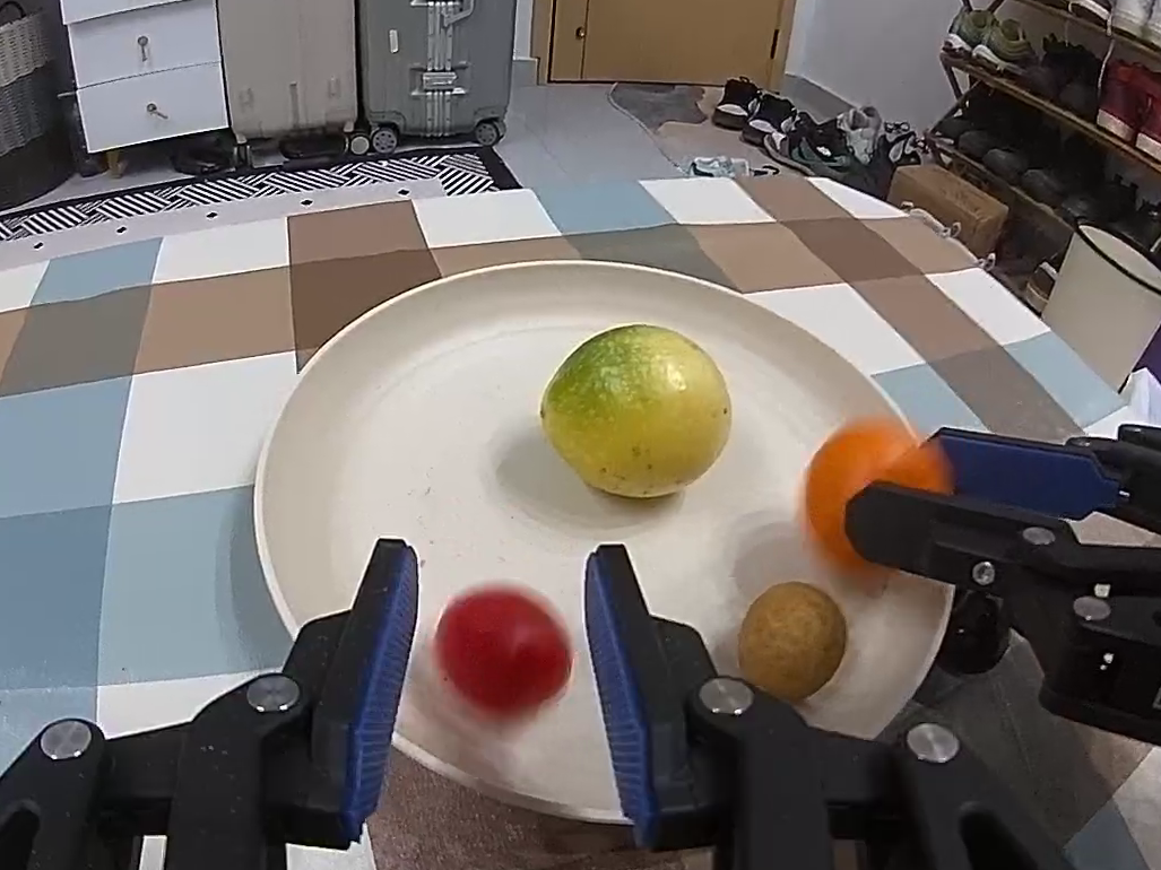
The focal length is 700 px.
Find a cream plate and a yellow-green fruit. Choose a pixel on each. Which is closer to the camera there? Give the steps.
Cream plate: at (409, 431), depth ≈ 21.9 cm
Yellow-green fruit: at (635, 410), depth ≈ 17.6 cm
Comparison: 17.6 < 21.9
Answer: yellow-green fruit
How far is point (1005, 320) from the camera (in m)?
0.308
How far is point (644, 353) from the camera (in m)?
0.182
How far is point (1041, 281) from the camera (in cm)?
114.8
